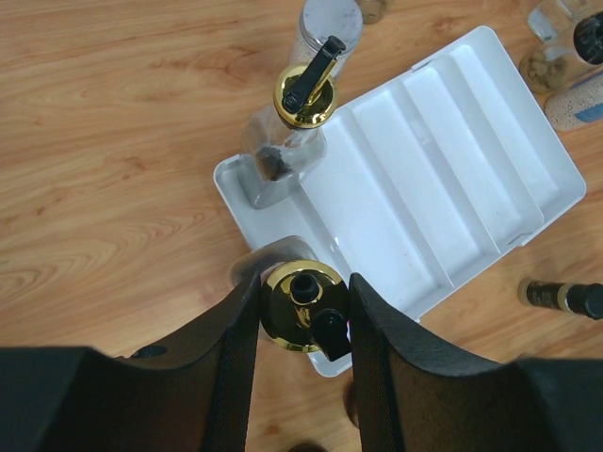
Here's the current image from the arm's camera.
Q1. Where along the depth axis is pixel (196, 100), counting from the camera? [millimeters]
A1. About 443 millimeters

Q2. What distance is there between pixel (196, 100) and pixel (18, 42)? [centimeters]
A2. About 20.0 centimeters

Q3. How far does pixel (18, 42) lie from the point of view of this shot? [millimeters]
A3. About 408 millimeters

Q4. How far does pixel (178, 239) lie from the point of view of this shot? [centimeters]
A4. About 42.8 centimeters

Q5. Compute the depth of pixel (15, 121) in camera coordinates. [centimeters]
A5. About 40.2 centimeters

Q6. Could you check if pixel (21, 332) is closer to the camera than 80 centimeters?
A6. Yes

